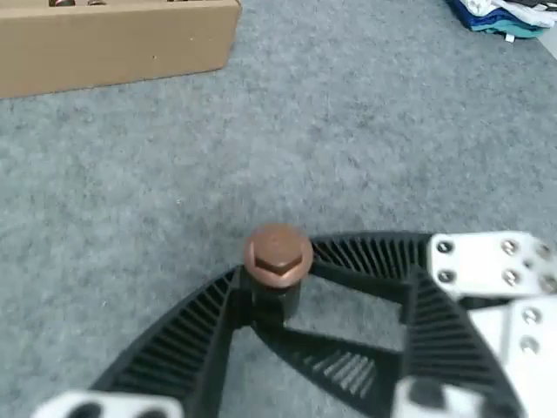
> Range to the white bracket @ <487, 262>? Give it in m. Reply in plain English.
From the lens, the white bracket @ <487, 262> is about 0.124 meters away.
> Tell me if the surface at <234, 108> is beyond 0.2 meters from the camera.
Yes.
> Report the depth difference of the surface at <544, 85> with respect to the surface at <310, 68>. Give it in m. Reply in plain English.
From the camera, the surface at <544, 85> is more distant than the surface at <310, 68> by 0.133 meters.
> distance the surface at <310, 68> and the white bracket @ <487, 262>
Give it in m. Reply in plain English.
The vector from the surface at <310, 68> to the white bracket @ <487, 262> has a length of 0.328 meters.
> Not the pixel distance, the real one: how far is the surface at <544, 85> from the surface at <533, 156>? Give it in m. Reply in plain English.
The distance separating the surface at <544, 85> and the surface at <533, 156> is roughly 0.161 meters.
> Which one is deeper in the image, the surface at <533, 156> or the surface at <151, 333>? Reply in plain English.
Between the surface at <151, 333> and the surface at <533, 156>, the one lying at greater depth is the surface at <533, 156>.
> Is the surface at <227, 91> nearer to the camera than the surface at <99, 69>, or the other way round? Reply in plain English.
Comparing how far the surface at <99, 69> and the surface at <227, 91> are from the camera, the nearer is the surface at <99, 69>.
